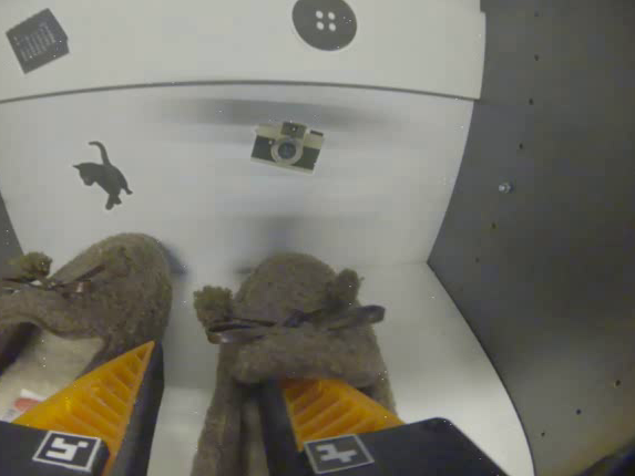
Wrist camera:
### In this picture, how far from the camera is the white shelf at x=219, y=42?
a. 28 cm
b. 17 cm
b. 17 cm

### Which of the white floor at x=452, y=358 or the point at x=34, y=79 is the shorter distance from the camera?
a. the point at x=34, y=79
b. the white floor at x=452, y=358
a. the point at x=34, y=79

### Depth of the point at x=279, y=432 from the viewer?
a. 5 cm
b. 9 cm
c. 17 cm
b. 9 cm

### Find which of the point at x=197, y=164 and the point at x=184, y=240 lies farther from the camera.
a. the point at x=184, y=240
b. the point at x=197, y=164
a. the point at x=184, y=240

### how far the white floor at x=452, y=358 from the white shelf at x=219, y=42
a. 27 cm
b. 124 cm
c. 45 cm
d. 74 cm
a. 27 cm

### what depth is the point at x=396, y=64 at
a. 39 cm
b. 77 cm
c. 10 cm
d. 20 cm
d. 20 cm

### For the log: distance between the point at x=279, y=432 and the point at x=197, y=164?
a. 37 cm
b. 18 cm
b. 18 cm

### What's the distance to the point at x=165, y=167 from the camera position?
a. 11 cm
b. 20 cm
b. 20 cm

